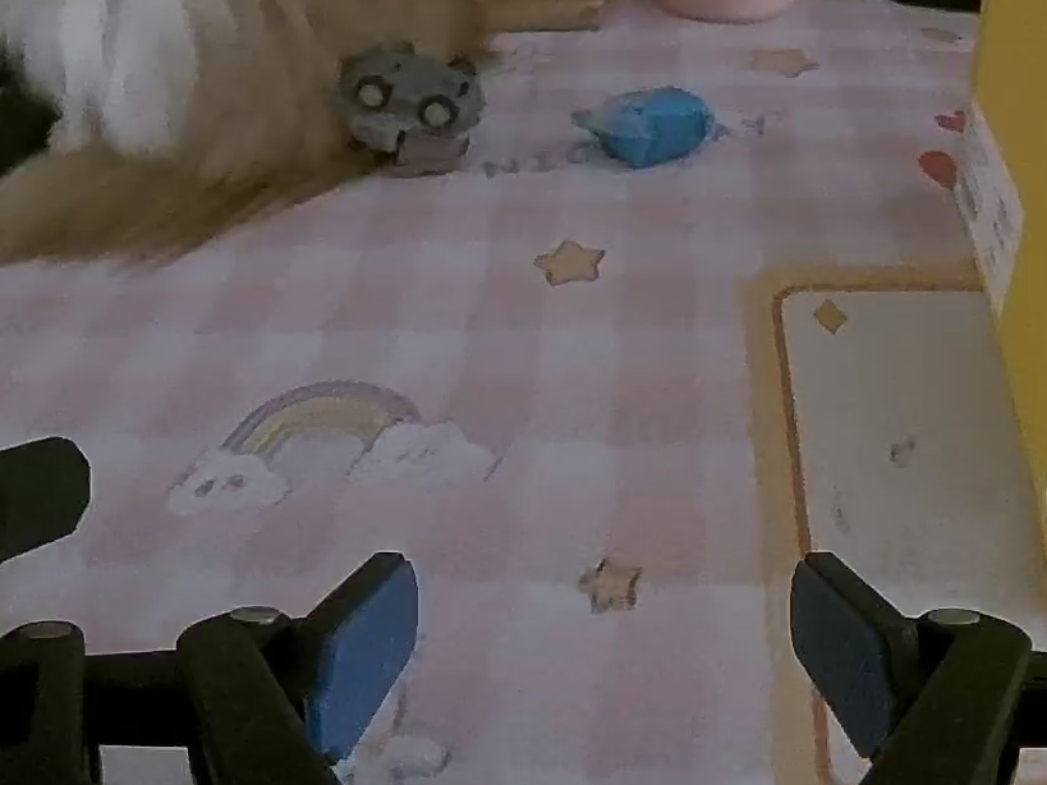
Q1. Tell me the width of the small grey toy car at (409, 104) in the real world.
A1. I'd say 0.060 metres.

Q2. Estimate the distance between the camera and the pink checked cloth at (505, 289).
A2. It's roughly 0.344 metres from the lens.

